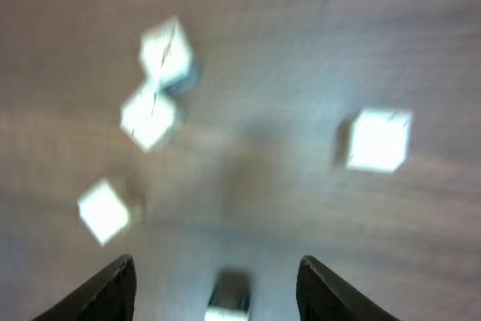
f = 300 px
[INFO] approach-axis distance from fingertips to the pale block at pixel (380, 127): 9.6 cm
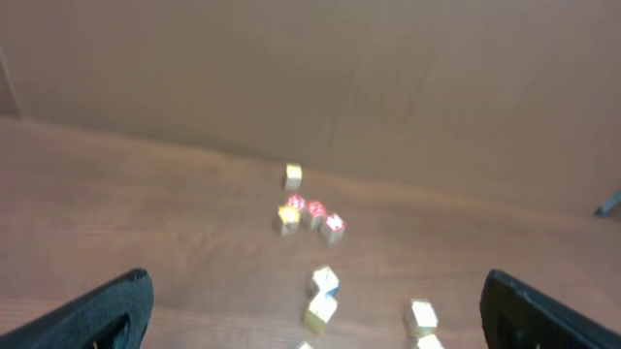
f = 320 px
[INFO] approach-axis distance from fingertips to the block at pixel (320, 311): 21.5 cm
